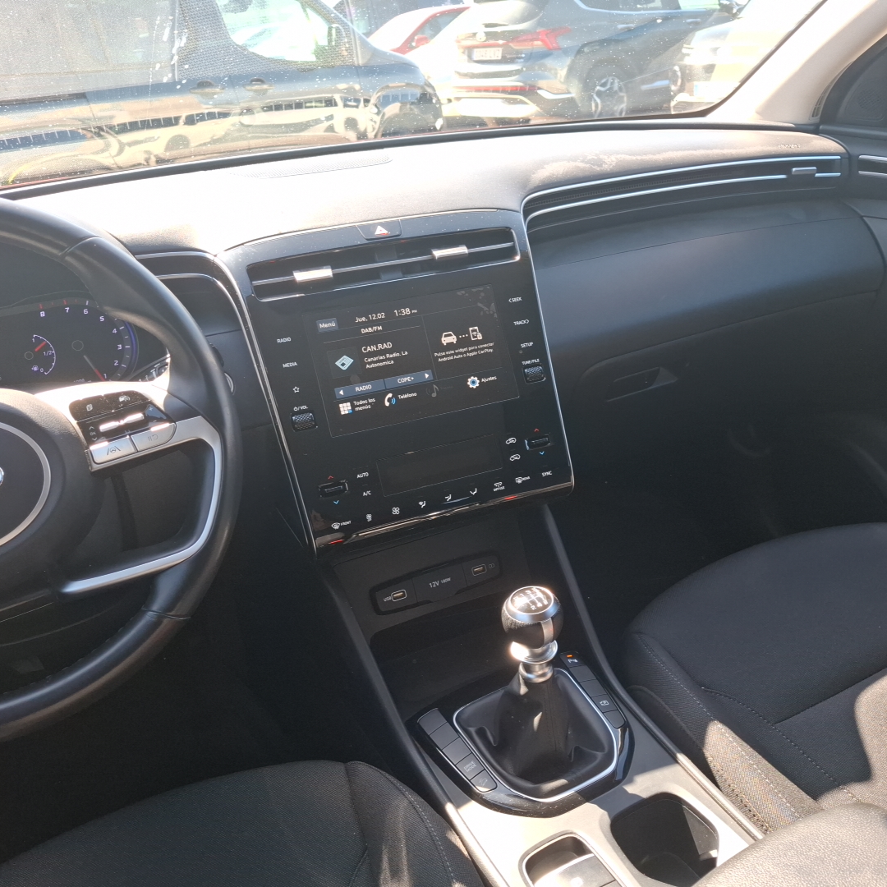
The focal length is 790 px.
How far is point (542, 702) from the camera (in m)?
0.533
